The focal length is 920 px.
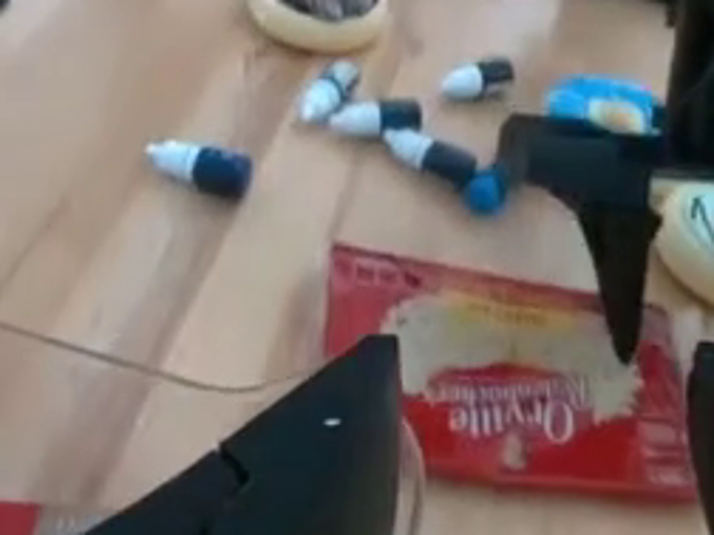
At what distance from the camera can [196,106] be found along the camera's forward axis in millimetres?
479

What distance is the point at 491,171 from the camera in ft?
1.51

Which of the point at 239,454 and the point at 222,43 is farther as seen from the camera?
the point at 222,43

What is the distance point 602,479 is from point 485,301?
0.09 metres

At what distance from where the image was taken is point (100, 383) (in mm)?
362

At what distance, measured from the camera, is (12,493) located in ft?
1.08

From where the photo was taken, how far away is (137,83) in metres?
0.48

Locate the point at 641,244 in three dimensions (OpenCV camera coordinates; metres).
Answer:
(0.109, -0.009, 0.340)

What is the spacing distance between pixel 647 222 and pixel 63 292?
234 mm

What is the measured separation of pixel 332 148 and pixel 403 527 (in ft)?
0.68

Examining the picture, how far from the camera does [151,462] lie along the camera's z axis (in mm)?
343

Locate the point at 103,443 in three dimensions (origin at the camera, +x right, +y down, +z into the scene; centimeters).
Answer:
(-9.0, 6.3, 34.5)

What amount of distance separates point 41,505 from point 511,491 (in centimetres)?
16.9

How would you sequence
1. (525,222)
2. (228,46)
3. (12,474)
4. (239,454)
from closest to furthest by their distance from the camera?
(239,454) → (12,474) → (525,222) → (228,46)

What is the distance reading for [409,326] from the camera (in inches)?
15.20

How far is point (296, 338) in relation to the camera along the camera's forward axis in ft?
1.28

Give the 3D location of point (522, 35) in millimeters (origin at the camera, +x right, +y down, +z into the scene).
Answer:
(109, -152, 584)

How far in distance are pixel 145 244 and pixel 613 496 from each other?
0.23 m

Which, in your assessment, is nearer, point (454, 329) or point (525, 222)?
point (454, 329)

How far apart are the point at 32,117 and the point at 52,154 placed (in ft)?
0.09

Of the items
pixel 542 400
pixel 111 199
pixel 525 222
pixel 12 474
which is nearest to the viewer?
pixel 12 474

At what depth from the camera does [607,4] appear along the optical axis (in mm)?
632

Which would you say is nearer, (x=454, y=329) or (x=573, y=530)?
(x=573, y=530)
